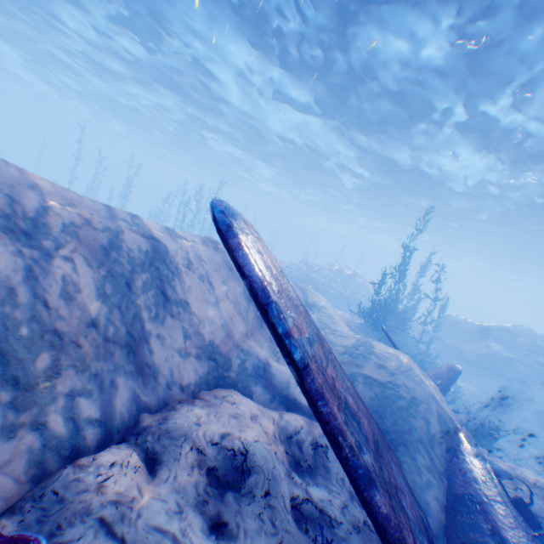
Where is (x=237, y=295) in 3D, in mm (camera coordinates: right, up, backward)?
(-814, -553, -6434)

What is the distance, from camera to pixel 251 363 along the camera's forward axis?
5406mm

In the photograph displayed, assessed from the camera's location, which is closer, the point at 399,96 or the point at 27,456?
the point at 27,456

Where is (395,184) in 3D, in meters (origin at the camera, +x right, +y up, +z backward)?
(10.99, 7.74, -24.17)

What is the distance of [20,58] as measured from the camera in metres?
28.0

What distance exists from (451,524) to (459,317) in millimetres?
21588

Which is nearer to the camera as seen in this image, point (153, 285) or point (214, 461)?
point (214, 461)

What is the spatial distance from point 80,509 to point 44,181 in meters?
4.23

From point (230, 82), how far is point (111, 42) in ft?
28.7

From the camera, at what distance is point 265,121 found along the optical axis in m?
21.3

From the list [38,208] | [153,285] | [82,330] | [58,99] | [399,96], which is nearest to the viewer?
[82,330]

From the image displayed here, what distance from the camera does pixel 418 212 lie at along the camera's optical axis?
29328mm

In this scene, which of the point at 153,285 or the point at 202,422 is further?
the point at 153,285

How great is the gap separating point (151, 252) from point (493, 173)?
2066 centimetres

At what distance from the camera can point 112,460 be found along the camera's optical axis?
284 centimetres

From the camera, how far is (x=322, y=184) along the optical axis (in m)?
31.9

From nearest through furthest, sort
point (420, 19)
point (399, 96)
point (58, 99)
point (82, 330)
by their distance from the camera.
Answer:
point (82, 330)
point (420, 19)
point (399, 96)
point (58, 99)

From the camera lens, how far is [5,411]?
2.63 meters

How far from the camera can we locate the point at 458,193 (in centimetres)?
2122

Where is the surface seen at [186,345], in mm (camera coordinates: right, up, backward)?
(-1460, -1257, -4648)

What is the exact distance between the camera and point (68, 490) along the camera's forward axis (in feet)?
8.27

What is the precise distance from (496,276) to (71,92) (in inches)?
2703

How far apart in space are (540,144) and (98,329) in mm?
19069
